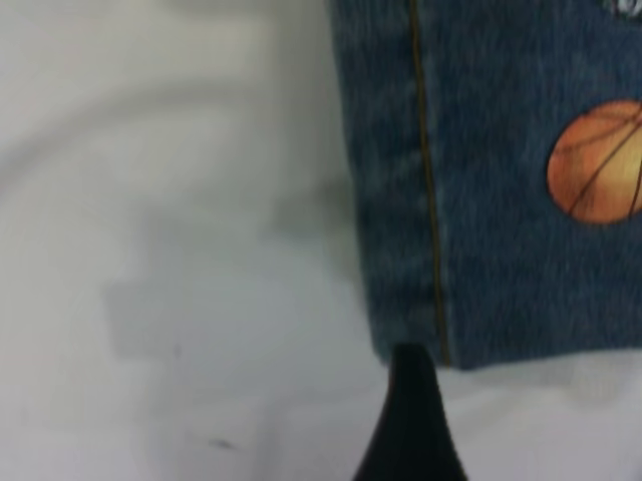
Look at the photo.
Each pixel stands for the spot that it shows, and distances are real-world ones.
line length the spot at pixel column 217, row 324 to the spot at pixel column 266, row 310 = 0.4 inches
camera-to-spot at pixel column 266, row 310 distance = 4.7 inches
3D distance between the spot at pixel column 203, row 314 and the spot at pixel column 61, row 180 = 1.4 inches
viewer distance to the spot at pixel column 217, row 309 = 4.7 inches
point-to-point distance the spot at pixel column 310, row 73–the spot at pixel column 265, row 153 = 0.6 inches
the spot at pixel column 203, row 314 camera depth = 4.7 inches
